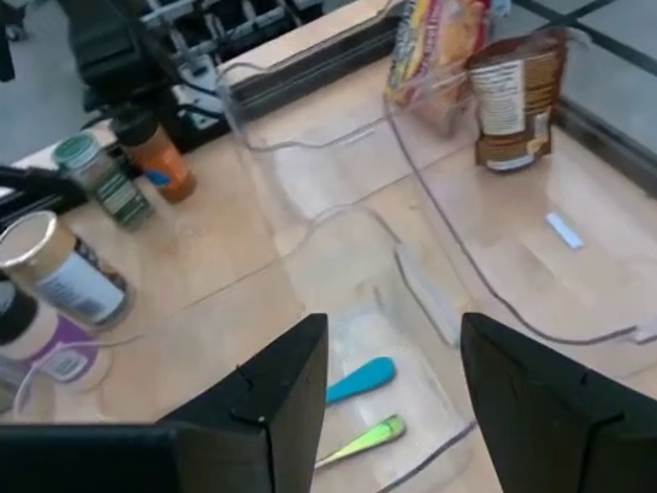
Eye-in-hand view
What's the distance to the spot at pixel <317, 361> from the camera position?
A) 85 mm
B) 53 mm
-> A) 85 mm
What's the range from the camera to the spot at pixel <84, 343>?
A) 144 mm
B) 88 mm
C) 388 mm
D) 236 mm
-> C) 388 mm
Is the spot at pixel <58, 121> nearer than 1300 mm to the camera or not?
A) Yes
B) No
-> B) No
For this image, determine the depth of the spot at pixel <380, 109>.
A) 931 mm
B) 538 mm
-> B) 538 mm
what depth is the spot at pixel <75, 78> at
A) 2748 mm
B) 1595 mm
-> A) 2748 mm
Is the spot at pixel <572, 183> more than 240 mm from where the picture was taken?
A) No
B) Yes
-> B) Yes
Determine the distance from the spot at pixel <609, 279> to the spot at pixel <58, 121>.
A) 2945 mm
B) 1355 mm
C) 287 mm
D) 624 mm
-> A) 2945 mm
